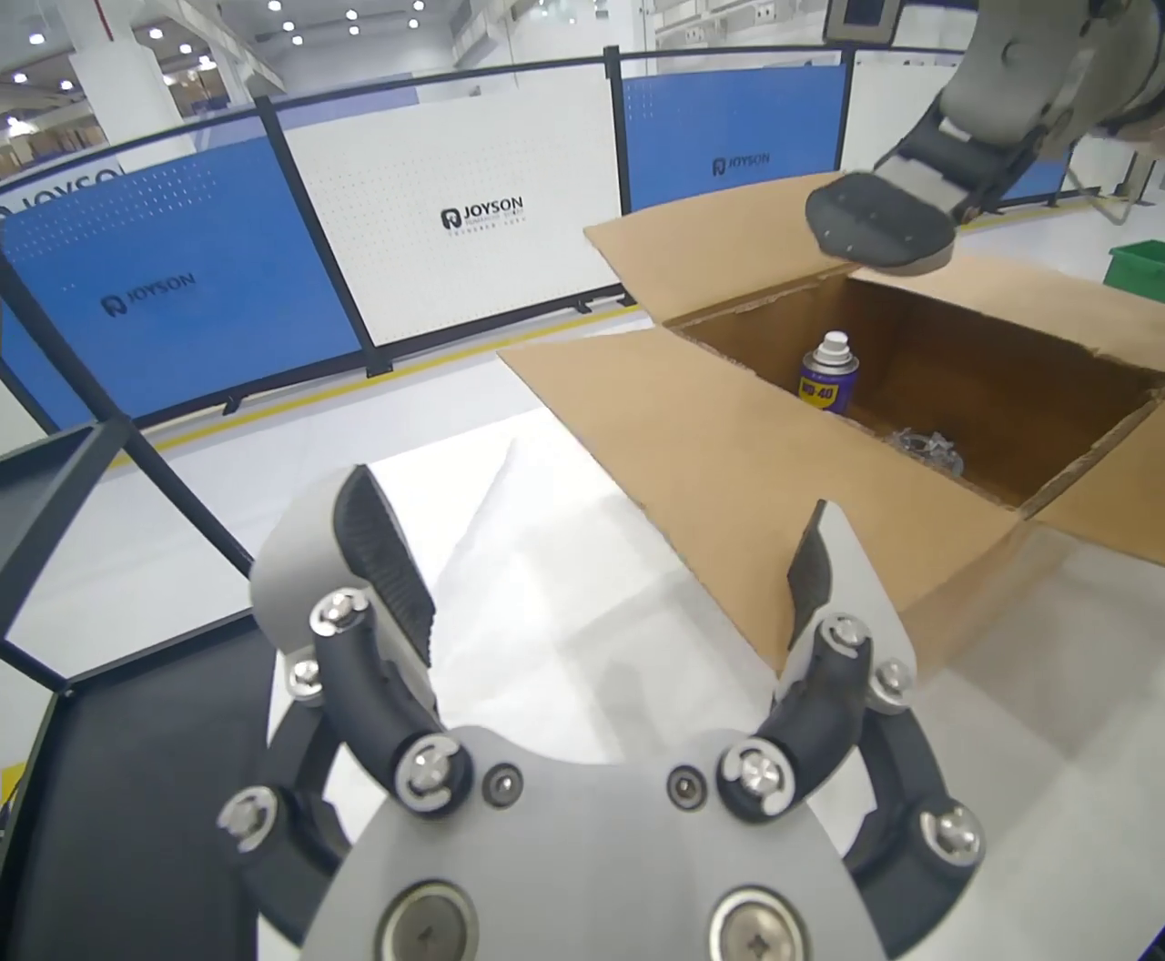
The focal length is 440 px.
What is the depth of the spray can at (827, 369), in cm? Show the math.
True size ≈ 4.4 cm
Opposite edges: (802, 363), (857, 377)
Apparent size = √((857 - 802)² + (377 - 363)²) = 57 px
Distance from the camera = focal length · true size / apparent size = 440 · 4.4 / 57 = 34.0 cm
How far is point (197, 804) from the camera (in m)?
0.448
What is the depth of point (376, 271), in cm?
208.5
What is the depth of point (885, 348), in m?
0.408
